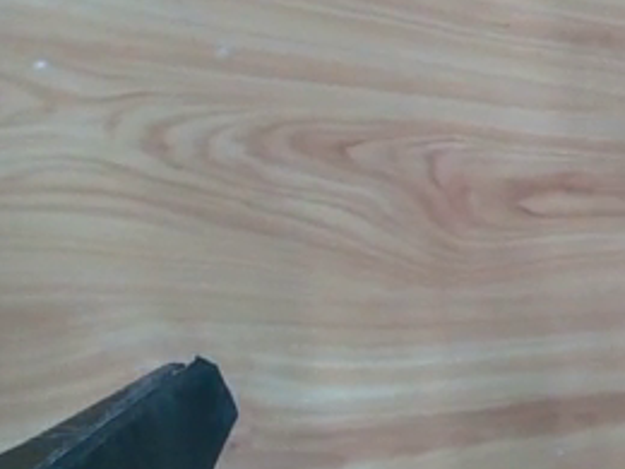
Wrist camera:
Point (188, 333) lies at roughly 14.1 inches from the camera.
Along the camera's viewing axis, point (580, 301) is 17.4 inches out.
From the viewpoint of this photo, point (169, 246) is 14.3 inches away.
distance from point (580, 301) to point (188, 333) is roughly 7.0 inches
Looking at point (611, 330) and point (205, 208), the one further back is point (611, 330).
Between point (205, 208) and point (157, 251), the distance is 0.9 inches.
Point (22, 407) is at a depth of 12.9 inches.
